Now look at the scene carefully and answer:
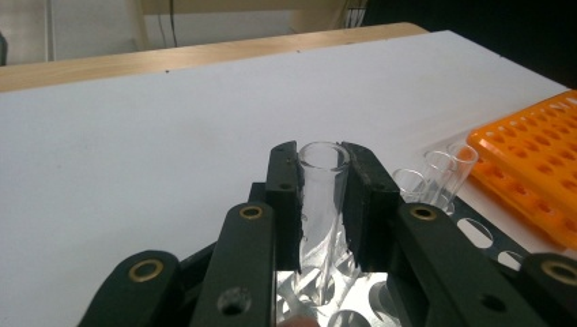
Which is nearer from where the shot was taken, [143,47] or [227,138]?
[227,138]

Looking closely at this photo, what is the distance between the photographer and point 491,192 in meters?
0.290

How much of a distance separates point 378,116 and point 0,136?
0.379 m

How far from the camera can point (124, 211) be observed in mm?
221

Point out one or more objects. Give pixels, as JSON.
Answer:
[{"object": "clear glass test tube", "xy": [321, 198]}]

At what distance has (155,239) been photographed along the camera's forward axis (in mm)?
209

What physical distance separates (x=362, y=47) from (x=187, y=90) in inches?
12.57

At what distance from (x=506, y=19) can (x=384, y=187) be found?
133.6cm

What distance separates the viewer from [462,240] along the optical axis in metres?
0.063

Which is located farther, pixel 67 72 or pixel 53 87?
pixel 67 72

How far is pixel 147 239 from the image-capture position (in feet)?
0.683

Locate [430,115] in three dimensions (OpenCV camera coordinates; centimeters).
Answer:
(18.4, -6.3, 38.1)

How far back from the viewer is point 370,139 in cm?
32.8

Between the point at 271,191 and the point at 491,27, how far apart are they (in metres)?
1.376

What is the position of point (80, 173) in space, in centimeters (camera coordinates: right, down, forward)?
(-17.0, 0.8, 24.0)

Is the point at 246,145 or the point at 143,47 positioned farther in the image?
the point at 143,47

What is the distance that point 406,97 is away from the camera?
1.336 feet

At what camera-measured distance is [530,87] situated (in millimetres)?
479
